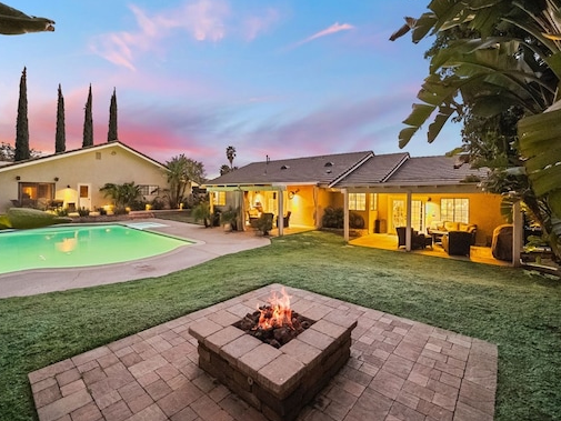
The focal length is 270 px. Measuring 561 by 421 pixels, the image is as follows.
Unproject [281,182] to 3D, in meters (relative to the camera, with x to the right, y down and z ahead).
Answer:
(0.01, -1.68, 16.39)

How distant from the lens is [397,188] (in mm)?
12189

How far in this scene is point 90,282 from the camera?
7.15m

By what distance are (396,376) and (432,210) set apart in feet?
42.6

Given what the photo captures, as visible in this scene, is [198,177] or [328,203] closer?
[328,203]

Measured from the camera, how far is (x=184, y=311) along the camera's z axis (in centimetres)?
529

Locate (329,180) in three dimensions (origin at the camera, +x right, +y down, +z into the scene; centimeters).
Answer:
(278, -175, 1600)

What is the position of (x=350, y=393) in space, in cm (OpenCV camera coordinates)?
(83, 221, 336)

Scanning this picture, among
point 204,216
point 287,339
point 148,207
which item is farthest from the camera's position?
point 148,207

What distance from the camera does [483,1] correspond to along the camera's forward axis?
2.10 m

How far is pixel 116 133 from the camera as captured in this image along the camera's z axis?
1390 inches

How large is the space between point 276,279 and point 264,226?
27.2 ft

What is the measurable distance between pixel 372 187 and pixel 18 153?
38.0 m

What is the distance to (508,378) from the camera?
3.68 m

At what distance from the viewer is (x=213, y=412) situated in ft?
9.86

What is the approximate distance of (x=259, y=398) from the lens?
3024 mm

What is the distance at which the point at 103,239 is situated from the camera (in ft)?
49.5

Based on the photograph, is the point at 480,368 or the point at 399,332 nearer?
the point at 480,368

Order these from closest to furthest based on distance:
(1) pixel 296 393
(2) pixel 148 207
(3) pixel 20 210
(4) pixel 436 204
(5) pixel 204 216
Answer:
1. (3) pixel 20 210
2. (1) pixel 296 393
3. (4) pixel 436 204
4. (5) pixel 204 216
5. (2) pixel 148 207

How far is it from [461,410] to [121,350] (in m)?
4.51

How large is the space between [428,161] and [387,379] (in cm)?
1443

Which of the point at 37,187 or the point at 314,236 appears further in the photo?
the point at 37,187

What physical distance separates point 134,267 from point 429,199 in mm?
14198
